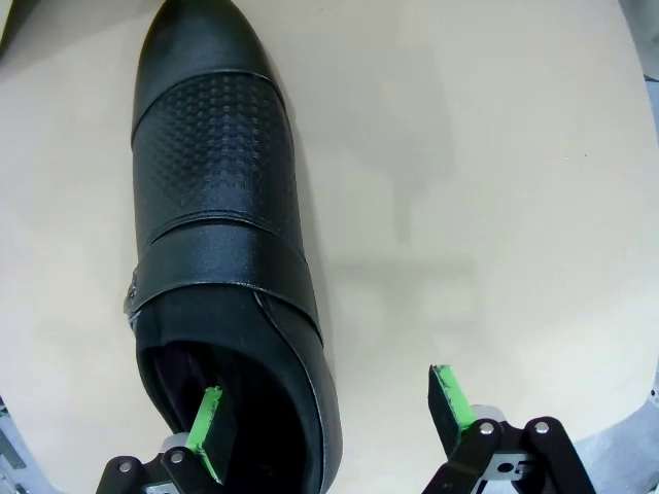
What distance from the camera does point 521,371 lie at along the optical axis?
0.198 m

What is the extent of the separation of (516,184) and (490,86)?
0.053m

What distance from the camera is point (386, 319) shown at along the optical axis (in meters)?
0.210

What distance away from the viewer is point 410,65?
0.175m

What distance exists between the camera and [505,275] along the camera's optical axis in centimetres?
18.9

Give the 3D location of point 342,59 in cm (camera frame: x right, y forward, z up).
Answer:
(1.2, 18.2, 10.7)

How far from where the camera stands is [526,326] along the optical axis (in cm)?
19.2

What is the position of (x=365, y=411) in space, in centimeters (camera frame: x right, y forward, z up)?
(2.9, 22.8, -9.8)

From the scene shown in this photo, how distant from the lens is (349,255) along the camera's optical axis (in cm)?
20.7

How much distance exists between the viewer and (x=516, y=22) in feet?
0.506

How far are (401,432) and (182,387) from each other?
0.164m

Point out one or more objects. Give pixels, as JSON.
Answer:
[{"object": "shoe", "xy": [221, 227]}]

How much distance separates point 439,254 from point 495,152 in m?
0.063

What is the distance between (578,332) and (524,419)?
6.6 cm

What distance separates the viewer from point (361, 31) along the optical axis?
176 millimetres
